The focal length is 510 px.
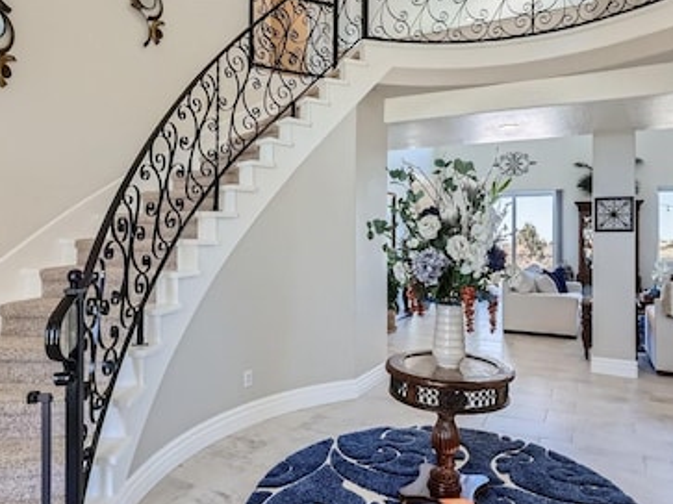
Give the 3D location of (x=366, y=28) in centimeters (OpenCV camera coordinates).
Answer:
(28, -201, 455)

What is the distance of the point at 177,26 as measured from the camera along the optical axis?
4.57 m

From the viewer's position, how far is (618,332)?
5.45 meters

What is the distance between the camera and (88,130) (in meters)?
3.97

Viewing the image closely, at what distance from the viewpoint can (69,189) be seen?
12.7 ft

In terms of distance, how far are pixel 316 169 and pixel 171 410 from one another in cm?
225

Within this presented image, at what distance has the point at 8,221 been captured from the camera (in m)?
3.50

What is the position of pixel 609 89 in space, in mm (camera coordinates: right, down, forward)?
(2411, -1434, 4402)

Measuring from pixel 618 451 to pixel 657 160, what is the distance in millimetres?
9456

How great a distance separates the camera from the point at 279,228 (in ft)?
14.0

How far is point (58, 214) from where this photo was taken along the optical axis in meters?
3.81

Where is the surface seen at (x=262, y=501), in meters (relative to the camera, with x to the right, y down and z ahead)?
(-0.40, 1.38, 2.93)

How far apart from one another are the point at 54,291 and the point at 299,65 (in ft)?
11.4

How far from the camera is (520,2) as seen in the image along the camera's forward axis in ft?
27.7

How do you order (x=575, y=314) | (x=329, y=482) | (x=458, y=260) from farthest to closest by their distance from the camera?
(x=575, y=314), (x=329, y=482), (x=458, y=260)

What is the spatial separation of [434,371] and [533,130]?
3964 mm

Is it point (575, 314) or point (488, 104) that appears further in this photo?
point (575, 314)

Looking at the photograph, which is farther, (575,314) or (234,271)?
(575,314)

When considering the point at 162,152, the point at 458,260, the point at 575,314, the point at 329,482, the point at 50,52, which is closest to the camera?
the point at 458,260

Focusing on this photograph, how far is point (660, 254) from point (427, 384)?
10465 millimetres

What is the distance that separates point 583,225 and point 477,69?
8403mm

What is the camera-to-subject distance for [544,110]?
15.9 feet
